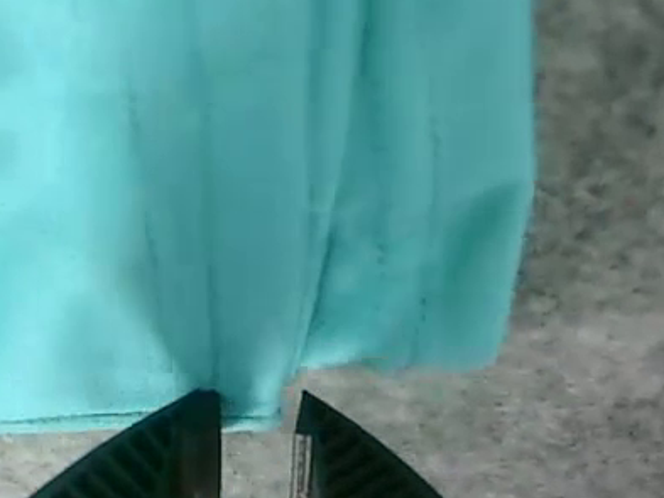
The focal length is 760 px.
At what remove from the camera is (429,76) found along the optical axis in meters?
0.096

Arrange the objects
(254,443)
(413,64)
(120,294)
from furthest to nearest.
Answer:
(254,443) > (120,294) > (413,64)

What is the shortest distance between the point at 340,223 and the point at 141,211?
0.029m

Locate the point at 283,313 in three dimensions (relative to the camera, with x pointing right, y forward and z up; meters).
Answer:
(-0.008, 0.117, -0.010)

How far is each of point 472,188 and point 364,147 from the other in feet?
0.051

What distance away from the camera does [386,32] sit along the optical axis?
0.094 m

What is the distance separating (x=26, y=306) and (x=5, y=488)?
5.8 cm

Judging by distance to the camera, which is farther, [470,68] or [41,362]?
[41,362]

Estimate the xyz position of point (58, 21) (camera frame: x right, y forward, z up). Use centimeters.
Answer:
(-3.3, 9.2, 2.8)

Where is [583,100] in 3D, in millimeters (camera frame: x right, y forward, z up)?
(32, 102, 19)

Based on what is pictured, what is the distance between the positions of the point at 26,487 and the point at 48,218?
0.238 ft

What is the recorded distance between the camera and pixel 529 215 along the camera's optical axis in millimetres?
111

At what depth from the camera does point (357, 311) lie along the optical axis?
0.117m

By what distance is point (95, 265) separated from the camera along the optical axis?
113 mm

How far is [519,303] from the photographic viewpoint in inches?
4.77

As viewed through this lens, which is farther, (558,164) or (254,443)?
(254,443)

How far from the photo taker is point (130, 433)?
0.369 feet

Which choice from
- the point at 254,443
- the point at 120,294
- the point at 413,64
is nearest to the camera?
the point at 413,64

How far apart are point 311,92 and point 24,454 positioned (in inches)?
3.80

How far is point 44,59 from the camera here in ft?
0.313

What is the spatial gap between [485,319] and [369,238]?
0.024 m

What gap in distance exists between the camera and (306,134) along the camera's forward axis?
0.101 metres

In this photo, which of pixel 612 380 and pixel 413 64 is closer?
pixel 413 64
